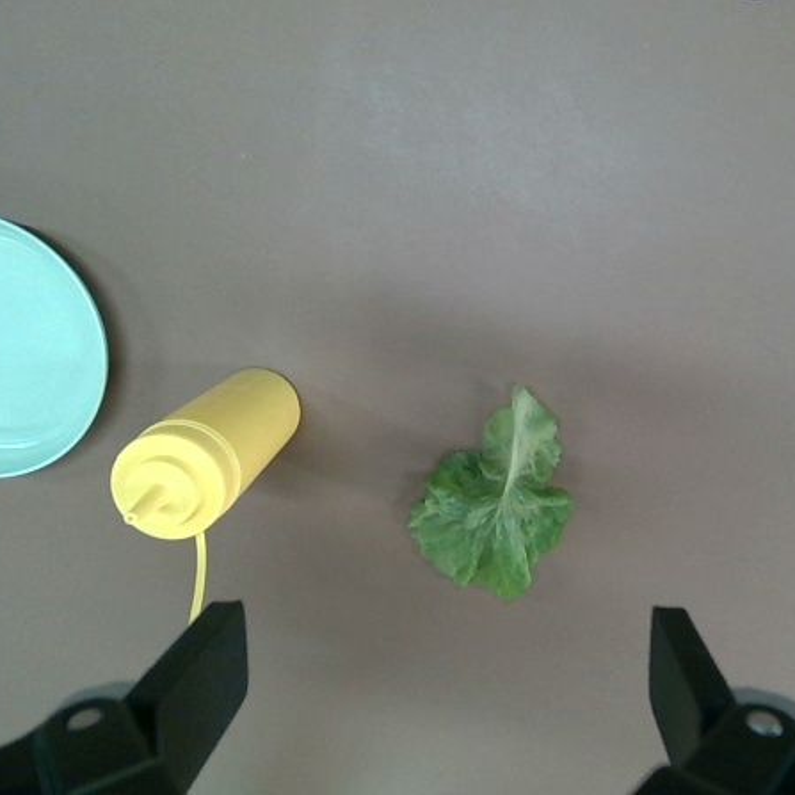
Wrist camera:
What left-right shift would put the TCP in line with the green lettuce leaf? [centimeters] Relative to the jaws, the side-to-side position of the green lettuce leaf is 0.6 centimetres to the right.
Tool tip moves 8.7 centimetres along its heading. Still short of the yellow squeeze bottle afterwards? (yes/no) Yes.
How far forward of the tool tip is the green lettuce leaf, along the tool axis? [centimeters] In the gripper's forward direction, the gap from the tips to the green lettuce leaf measures 35.5 centimetres.
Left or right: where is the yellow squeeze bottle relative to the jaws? Relative to the gripper, the yellow squeeze bottle is on the left.
